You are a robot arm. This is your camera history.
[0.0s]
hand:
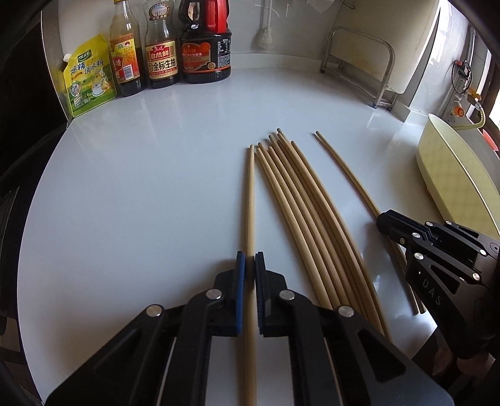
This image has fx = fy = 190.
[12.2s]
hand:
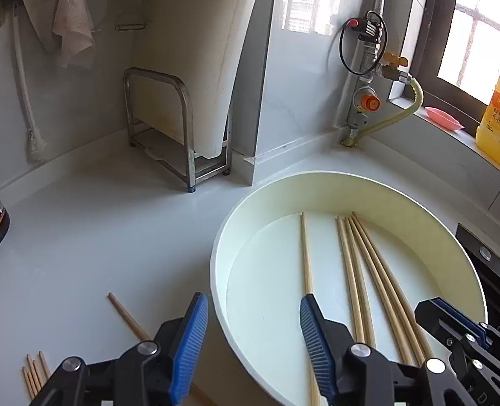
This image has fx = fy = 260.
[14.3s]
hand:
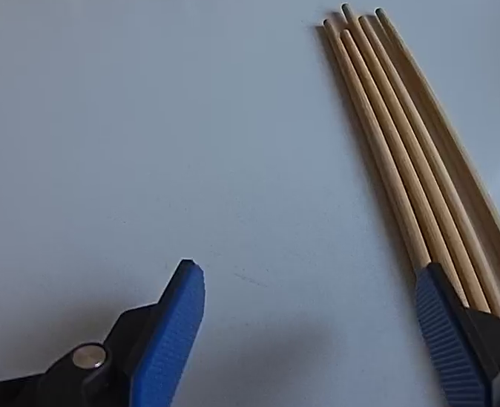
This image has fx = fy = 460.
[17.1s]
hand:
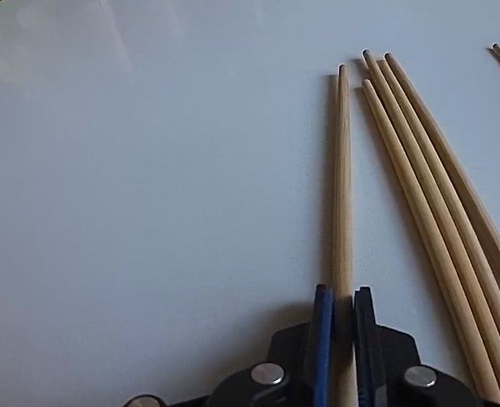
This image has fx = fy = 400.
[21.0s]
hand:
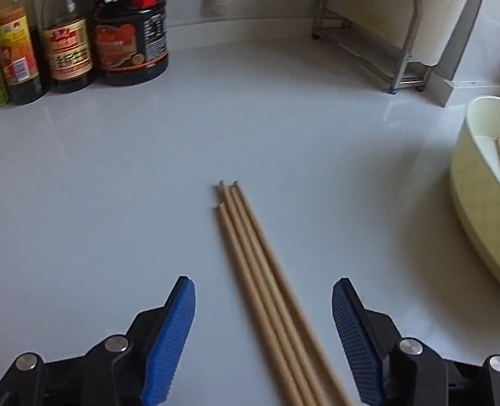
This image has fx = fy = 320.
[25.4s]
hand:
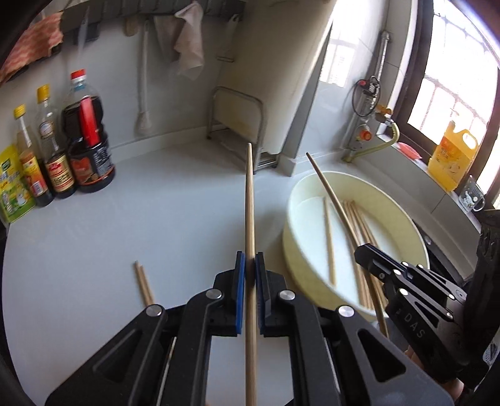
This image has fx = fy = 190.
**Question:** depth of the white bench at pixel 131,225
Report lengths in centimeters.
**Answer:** Around 28.2 cm

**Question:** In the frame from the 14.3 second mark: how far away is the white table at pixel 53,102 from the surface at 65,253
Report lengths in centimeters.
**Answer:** Around 7.3 cm

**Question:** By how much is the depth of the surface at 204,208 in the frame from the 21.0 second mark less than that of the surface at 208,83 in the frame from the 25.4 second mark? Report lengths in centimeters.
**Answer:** 17.0 cm

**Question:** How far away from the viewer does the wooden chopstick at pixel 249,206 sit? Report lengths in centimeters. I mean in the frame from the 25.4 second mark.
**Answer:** Around 15.5 cm

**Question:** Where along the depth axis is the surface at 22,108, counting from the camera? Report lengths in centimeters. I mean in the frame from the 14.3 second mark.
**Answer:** Around 18.6 cm

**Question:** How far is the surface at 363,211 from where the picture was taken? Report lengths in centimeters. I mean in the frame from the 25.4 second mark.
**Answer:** Around 37.0 cm

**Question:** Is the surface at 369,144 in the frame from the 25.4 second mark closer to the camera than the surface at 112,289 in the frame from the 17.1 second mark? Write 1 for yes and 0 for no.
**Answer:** 0

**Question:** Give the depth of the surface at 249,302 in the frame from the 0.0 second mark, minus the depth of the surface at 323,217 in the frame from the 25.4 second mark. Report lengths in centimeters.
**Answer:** -22.1 cm

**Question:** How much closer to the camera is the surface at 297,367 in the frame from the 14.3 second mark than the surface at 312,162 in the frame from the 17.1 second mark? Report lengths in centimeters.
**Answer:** 2.3 cm

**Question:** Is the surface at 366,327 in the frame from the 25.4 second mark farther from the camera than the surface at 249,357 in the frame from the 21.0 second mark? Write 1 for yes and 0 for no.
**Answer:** 0

